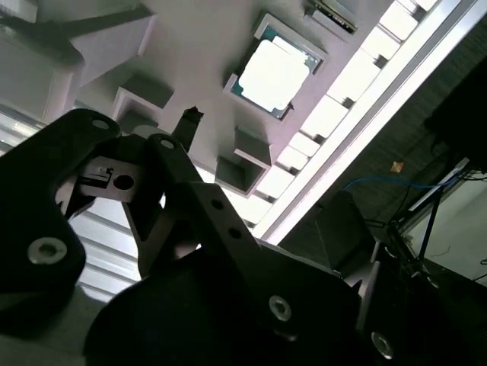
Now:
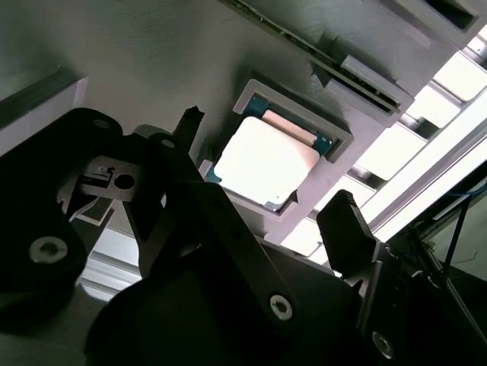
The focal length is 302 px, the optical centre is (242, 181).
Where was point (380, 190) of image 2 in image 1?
[351, 110]
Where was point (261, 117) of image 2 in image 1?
[272, 40]
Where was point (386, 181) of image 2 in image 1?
[354, 102]
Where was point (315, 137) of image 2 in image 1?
[306, 57]
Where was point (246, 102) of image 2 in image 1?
[263, 30]
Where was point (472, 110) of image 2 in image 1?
[406, 47]
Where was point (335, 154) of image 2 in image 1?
[319, 71]
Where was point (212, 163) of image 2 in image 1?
[237, 76]
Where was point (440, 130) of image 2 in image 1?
[387, 61]
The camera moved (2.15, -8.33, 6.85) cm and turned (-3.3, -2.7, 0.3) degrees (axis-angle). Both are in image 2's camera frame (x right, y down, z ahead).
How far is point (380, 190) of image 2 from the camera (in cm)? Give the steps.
Same point in image 1: (351, 110)
Lens distortion: small
Corrected for the turn = (351, 110) rotated by (3.3, 2.7, -0.3) degrees = (369, 89)
Disparity in y = 89 - 190 = -101 px
Pixels from centre = 89 - 181 = -92 px
Depth = (focal length * move down - pixels from centre * move ahead) / disparity = (302 * (-8.33) - (-92) * 6.85) / (-101) = (-2515.66 - (-630.2)) / (-101) = -1885.46 / (-101) = 18.7 cm
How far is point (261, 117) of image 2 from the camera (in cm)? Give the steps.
Same point in image 1: (272, 40)
Lens distortion: small
Corrected for the turn = (272, 40) rotated by (3.3, 2.7, -0.3) degrees = (287, 17)
Disparity in y = 17 - 117 = -100 px
Pixels from centre = 17 - 181 = -164 px
Depth = (focal length * move down - pixels from centre * move ahead) / disparity = (302 * (-8.33) - (-164) * 6.85) / (-100) = (-2515.66 - (-1123.4)) / (-100) = -1392.26 / (-100) = 13.9 cm
